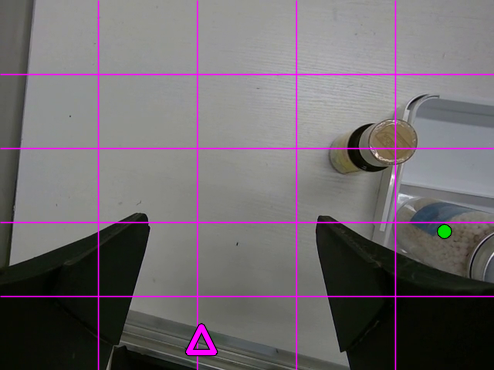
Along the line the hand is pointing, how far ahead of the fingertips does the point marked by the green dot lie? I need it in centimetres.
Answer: 3.2
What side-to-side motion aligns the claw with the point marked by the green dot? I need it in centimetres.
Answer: 15.2 to the right
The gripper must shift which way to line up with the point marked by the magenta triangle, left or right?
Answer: left
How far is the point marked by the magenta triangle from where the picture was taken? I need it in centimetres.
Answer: 38.5
